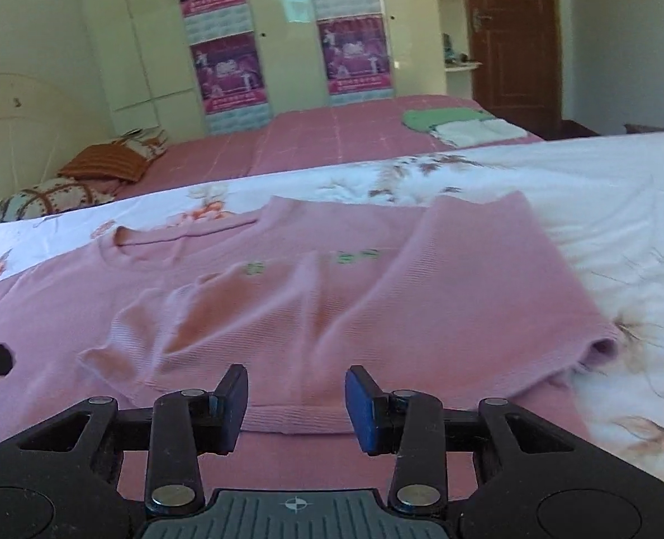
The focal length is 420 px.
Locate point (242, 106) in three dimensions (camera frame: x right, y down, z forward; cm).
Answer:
(-50.4, -95.1, 226.3)

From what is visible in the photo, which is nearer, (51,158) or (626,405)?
(626,405)

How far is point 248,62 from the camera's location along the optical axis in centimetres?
213.9

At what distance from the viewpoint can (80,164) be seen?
1.454m

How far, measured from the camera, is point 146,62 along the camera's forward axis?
2056 millimetres

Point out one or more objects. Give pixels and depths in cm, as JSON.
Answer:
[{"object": "pink cover", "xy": [340, 134], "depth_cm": 141.0}]

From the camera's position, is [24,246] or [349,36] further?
[349,36]

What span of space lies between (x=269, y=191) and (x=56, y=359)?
233 millimetres

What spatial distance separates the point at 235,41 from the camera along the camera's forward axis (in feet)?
6.767

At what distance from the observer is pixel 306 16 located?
2021 millimetres

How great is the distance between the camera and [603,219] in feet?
0.864

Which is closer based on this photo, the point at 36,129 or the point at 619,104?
the point at 36,129

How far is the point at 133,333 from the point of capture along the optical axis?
0.674ft

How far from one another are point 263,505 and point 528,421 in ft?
0.190

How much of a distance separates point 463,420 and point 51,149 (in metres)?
2.031

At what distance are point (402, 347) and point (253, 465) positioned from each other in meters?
0.079

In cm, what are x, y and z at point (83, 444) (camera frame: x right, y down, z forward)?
(-4.6, 3.3, 6.3)

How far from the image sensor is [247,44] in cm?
207.9
